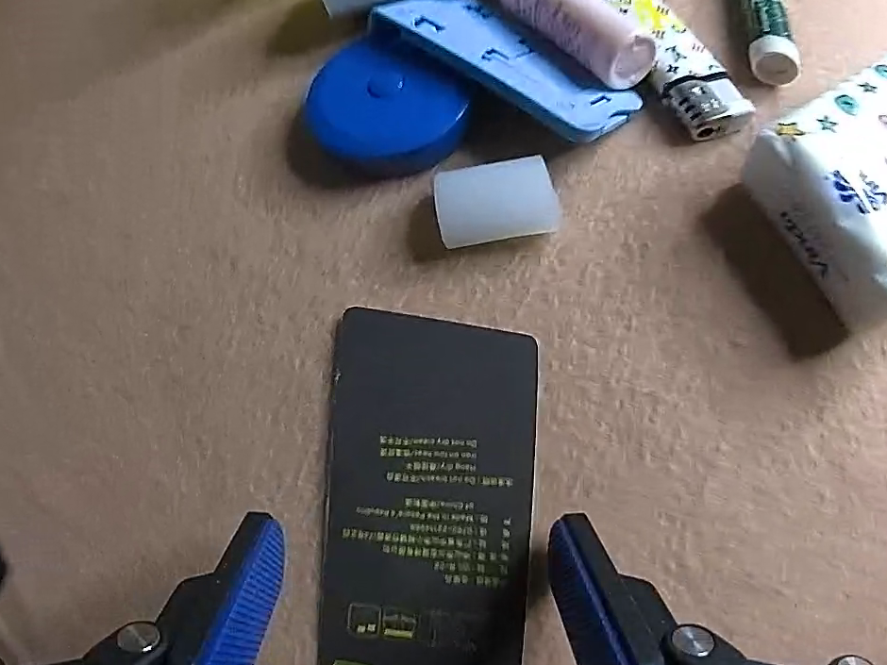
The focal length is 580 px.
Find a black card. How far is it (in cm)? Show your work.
Position in the image: (434, 404)
Edge pixels: (327, 508), (530, 519)
Size in pixels = √((530 − 327)² + (519 − 508)²) = 203 px
Actual size ≈ 4.9 cm
Distance = focal length × actual size / size in pixels = 580 × 4.9 / 203 = 14.0 cm
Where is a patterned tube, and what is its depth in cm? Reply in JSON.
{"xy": [691, 75], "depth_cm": 13.2}
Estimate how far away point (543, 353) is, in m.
0.137
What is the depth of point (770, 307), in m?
0.125
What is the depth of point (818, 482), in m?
0.114
